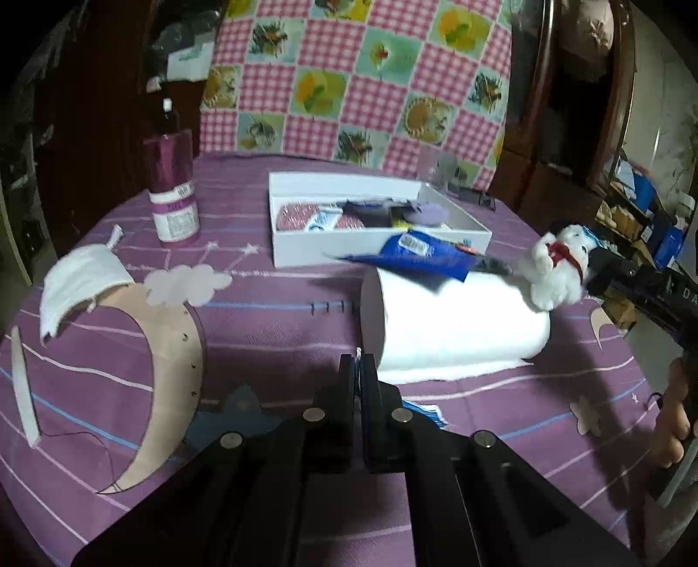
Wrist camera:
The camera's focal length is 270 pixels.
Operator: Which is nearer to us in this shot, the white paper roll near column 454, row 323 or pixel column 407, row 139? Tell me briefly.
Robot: The white paper roll near column 454, row 323 sits closer.
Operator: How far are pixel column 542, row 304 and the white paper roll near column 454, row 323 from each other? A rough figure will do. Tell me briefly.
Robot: Looks like 81 mm.
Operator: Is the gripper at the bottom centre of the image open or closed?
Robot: The gripper appears to be closed or very nearly closed.
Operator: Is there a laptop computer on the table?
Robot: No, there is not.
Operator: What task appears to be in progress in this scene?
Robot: Items on a table appear to be being handled with grippers, possibly to move a small white plush toy.
